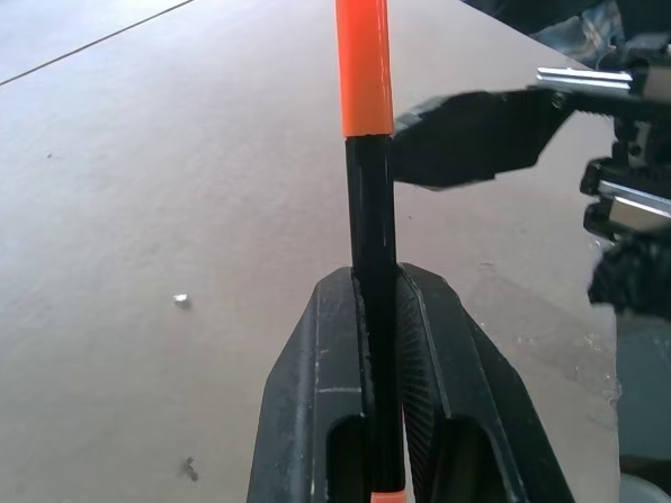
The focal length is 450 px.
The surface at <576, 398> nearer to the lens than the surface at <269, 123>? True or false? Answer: true
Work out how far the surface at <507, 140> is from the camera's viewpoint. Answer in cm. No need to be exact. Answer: From the viewpoint of this photo, the surface at <507, 140> is 13 cm away.
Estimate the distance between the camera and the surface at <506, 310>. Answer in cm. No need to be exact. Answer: Seen from the camera, the surface at <506, 310> lies at a depth of 26 cm.
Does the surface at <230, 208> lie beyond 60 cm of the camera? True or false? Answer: false
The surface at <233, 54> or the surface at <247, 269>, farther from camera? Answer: Comparing the surface at <233, 54> with the surface at <247, 269>, the object at greater depth is the surface at <233, 54>.
